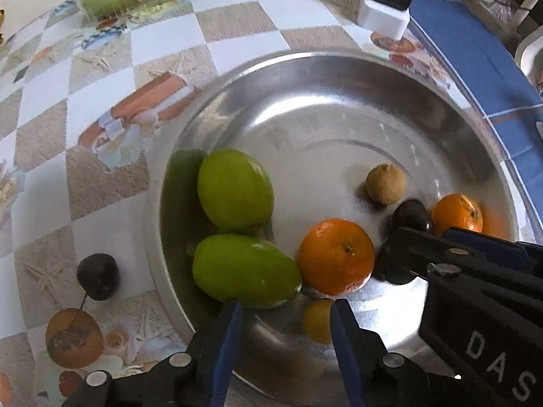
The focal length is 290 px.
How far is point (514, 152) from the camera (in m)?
0.214
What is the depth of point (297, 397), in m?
0.124
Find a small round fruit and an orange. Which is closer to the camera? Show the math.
Small round fruit: pixel (385, 180), depth ~ 16.2 cm
Orange: pixel (336, 252), depth ~ 13.7 cm
Compare the depths: 13.7 < 16.2
Answer: orange
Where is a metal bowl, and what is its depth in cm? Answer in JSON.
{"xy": [318, 117], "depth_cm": 19.2}
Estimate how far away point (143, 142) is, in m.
0.177
